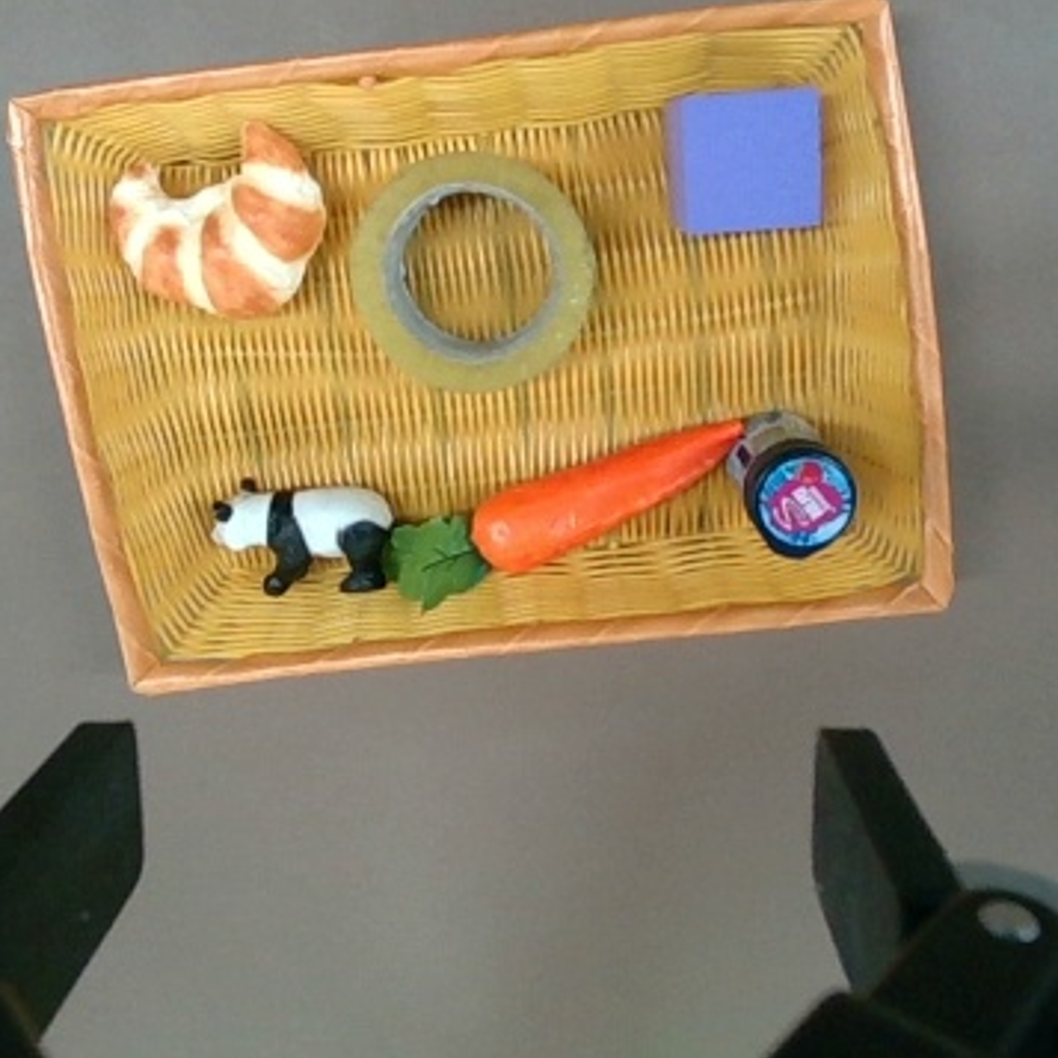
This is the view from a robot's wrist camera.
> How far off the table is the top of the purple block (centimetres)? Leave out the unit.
6.9
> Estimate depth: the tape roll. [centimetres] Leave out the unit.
53.4
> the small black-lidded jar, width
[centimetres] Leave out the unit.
4.5
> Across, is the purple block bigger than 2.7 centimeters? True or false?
True.
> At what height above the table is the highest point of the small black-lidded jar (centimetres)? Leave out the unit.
9.1
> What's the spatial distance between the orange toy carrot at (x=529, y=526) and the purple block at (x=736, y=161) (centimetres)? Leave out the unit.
19.9
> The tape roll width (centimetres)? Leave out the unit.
11.1
